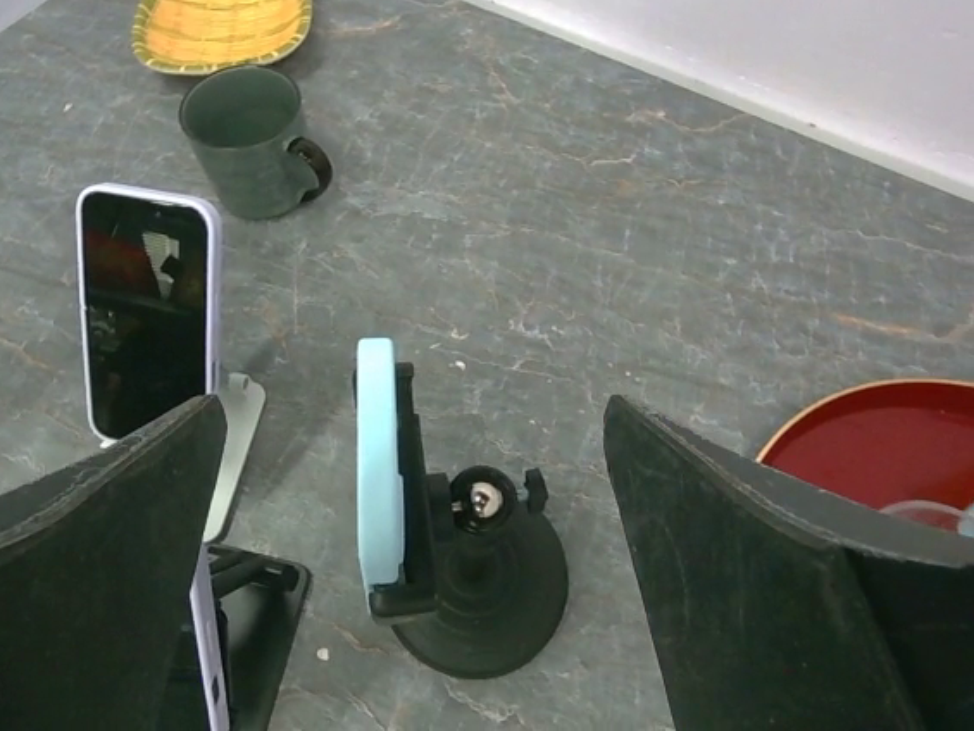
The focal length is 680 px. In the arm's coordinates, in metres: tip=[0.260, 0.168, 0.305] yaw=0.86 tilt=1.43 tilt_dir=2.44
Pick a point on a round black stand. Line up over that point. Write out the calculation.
Round black stand: pixel (485, 602)
Where the gripper would land: (425, 530)
Gap right in the image ≈ 0.028 m
Gap up in the image ≈ 0.004 m
Image right, in the arm's axes = (cos(yaw), sin(yaw)) = (cos(0.86), sin(0.86)) = (0.652, 0.758)
Image up, in the arm's axes = (-sin(yaw), cos(yaw)) = (-0.758, 0.652)
Move = gap right × image right + gap up × image up = 0.028 × (0.652, 0.758) + 0.004 × (-0.758, 0.652) = (0.015, 0.024) m
Goal = tip + move = (0.260, 0.168) + (0.015, 0.024) = (0.275, 0.192) m
Distance to move = √(0.015² + 0.024²) = 0.028 m
Lined up before the move (within 0.02 m)? 0.028 ≥ 0.02, so no
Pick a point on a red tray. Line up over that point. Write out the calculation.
Red tray: pixel (873, 447)
Where the gripper would land: (425, 530)
Gap right in the image ≈ 0.287 m
Gap up in the image ≈ 0.096 m
Image right, in the arm's axes = (cos(yaw), sin(yaw)) = (cos(0.86), sin(0.86)) = (0.652, 0.758)
Image up, in the arm's axes = (-sin(yaw), cos(yaw)) = (-0.758, 0.652)
Move = gap right × image right + gap up × image up = 0.287 × (0.652, 0.758) + 0.096 × (-0.758, 0.652) = (0.114, 0.280) m
Goal = tip + move = (0.260, 0.168) + (0.114, 0.280) = (0.374, 0.448) m
Distance to move = √(0.114² + 0.280²) = 0.302 m
Lined up before the move (within 0.02 m)? 0.302 ≥ 0.02, so no
